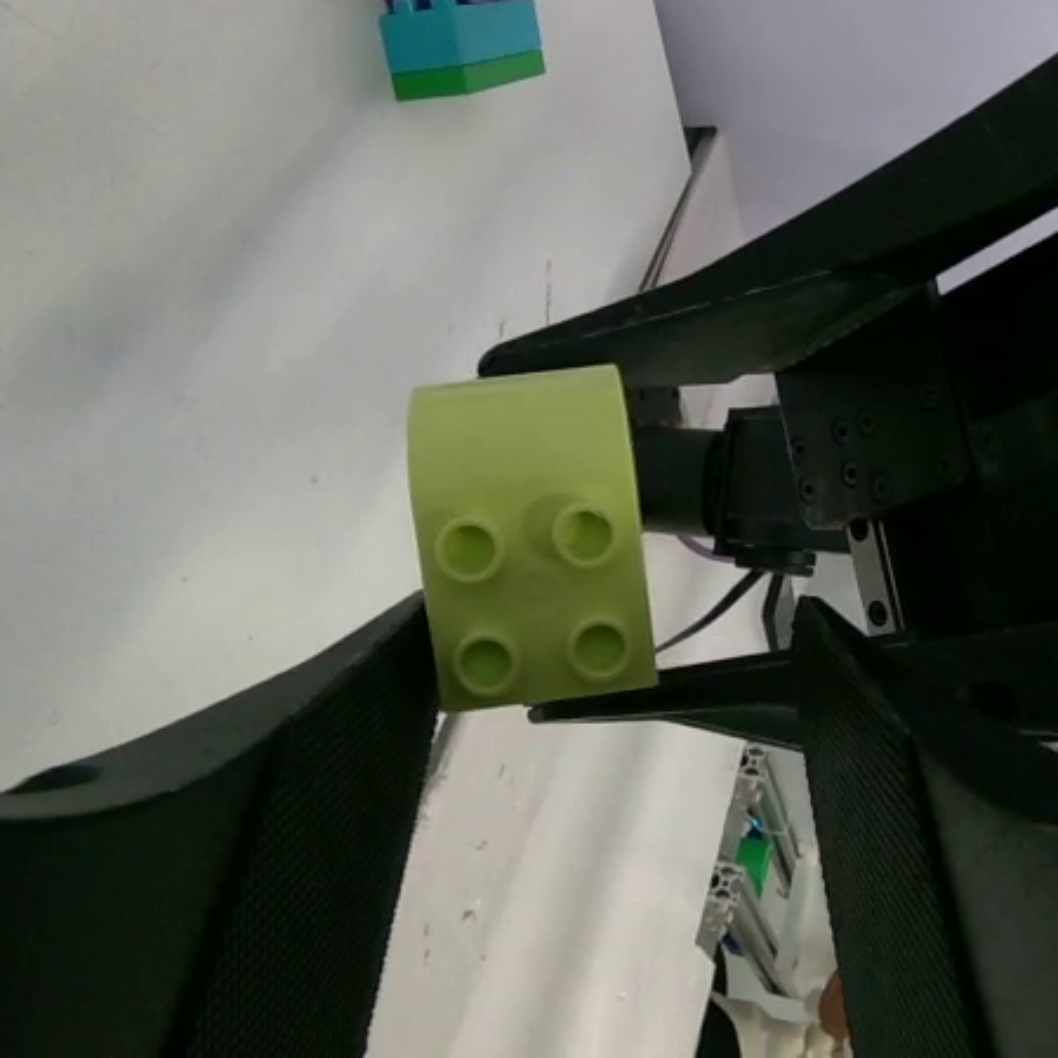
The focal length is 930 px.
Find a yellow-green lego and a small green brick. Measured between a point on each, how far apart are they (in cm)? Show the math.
Yellow-green lego: at (521, 463), depth: about 12.7 cm
Small green brick: at (491, 74), depth: about 34.5 cm
Gap across the image: about 16.0 cm
Depth gap = 34.5 - 12.7 = 21.8 cm
Distance = sqrt(gap across the image^2 + depth gap^2) = sqrt(16.0^2 + 21.8^2) = 27.0 cm
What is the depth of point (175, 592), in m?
0.268
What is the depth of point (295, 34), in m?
0.294
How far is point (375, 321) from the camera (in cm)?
34.2
